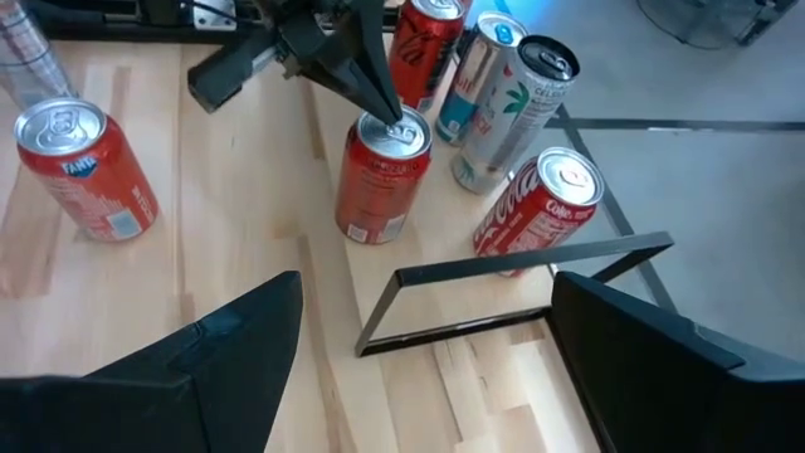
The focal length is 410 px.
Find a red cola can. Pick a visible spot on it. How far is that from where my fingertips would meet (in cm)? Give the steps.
Where the fingertips would meet: at (438, 292), depth ~ 10.9 cm
Red cola can: at (546, 203), depth ~ 29.6 cm
Ahead = object depth - fingertip depth = 29.6 - 10.9 = 18.7 cm
Right of the fingertips ~ 9.6 cm
Down from the fingertips ~ -3.2 cm
Distance = sqrt(ahead**2 + right**2 + down**2) = sqrt(18.7**2 + 9.6**2 + (-3.2)**2) = 21.3 cm
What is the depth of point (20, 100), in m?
0.392
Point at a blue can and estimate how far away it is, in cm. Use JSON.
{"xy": [498, 32], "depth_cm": 36.5}
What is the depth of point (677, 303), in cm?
148.7
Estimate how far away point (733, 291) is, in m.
1.579
